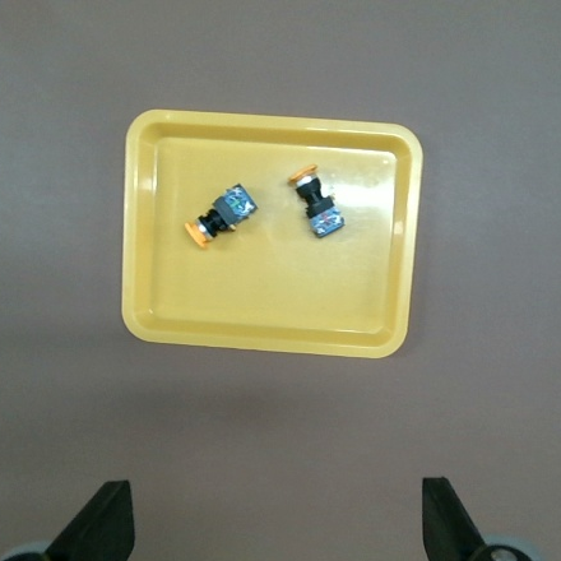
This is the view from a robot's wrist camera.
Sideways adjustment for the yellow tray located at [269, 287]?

0.034m left

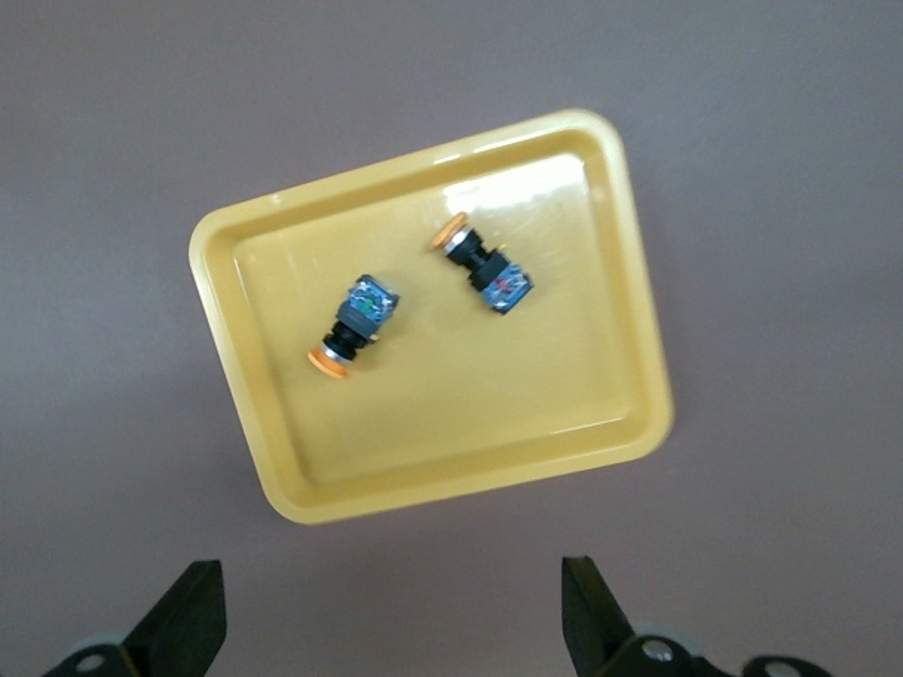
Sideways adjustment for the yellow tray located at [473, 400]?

0.048m right

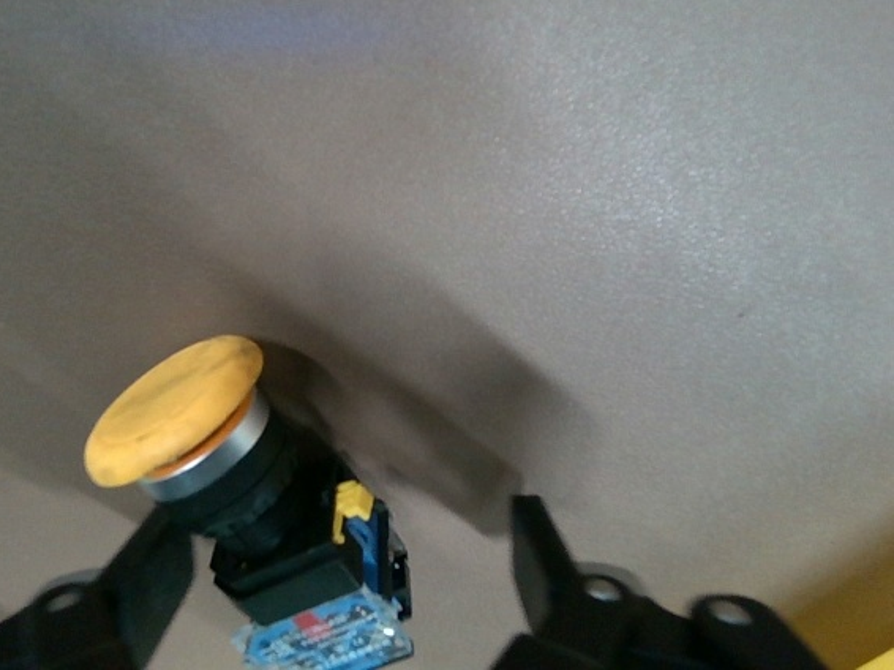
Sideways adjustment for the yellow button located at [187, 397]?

0.028m left

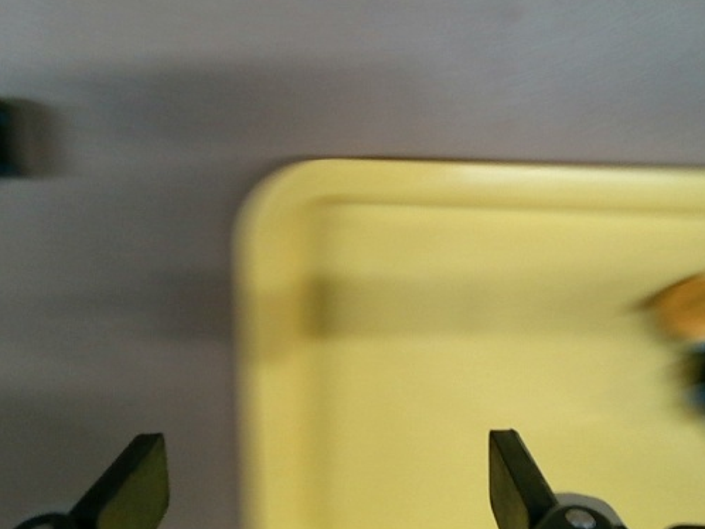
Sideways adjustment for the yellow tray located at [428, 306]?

0.042m right

